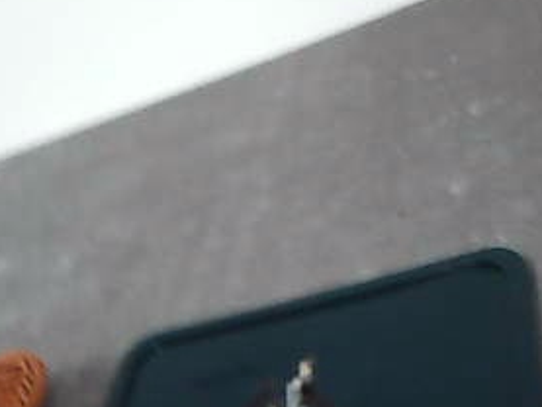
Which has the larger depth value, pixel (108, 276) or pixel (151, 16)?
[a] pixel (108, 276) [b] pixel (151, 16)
b
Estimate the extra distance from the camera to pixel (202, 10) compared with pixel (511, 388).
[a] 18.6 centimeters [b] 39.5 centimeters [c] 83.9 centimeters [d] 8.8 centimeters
b
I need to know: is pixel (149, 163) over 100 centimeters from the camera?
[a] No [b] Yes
a
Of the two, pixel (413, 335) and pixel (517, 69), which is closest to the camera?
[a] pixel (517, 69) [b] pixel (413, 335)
b
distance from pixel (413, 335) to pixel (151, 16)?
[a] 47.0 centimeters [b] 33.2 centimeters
a
